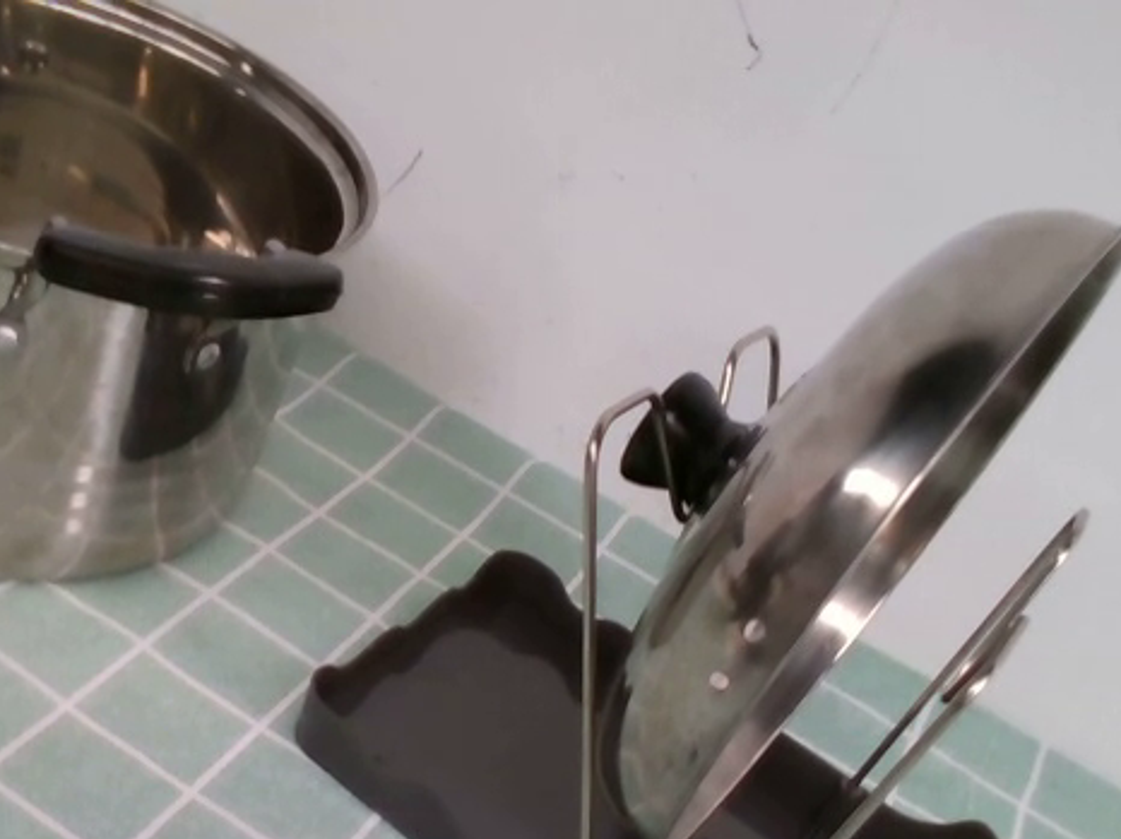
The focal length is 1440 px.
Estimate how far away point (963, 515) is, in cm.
56.9
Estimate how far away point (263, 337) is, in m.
0.45
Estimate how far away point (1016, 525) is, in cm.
56.0
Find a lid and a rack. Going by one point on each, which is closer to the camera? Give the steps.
Lid: at (823, 554), depth ≈ 33.5 cm
Rack: at (439, 722), depth ≈ 49.7 cm
Compare the depths: 33.5 < 49.7
Answer: lid
